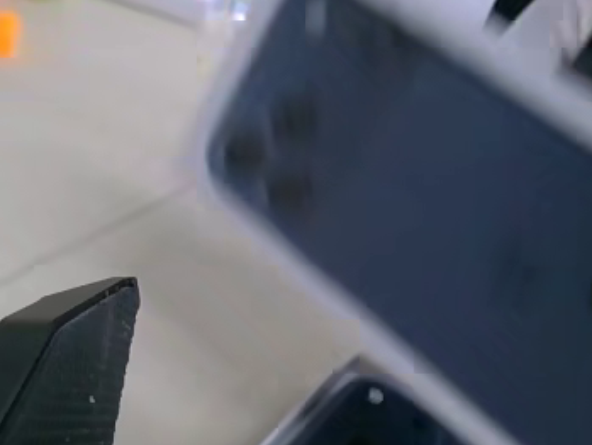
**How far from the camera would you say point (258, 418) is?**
25.8 centimetres

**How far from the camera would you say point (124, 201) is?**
35.8 centimetres

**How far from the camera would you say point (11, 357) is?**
7.0 centimetres

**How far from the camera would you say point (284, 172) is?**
19.1 centimetres

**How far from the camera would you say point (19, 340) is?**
7.3 centimetres

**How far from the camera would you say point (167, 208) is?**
36.3 centimetres

